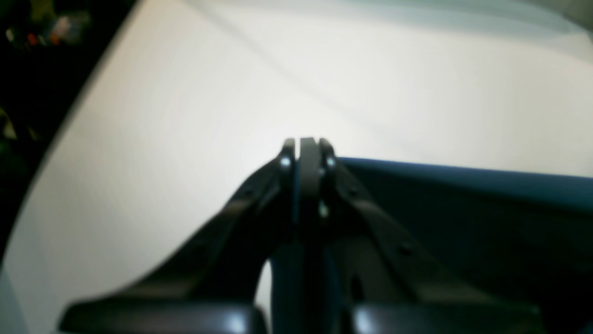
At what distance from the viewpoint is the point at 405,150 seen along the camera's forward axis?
0.333m

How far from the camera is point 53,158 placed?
30.7cm

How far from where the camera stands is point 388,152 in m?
0.330

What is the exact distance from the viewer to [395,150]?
1.089 ft

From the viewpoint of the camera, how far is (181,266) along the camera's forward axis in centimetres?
5.7
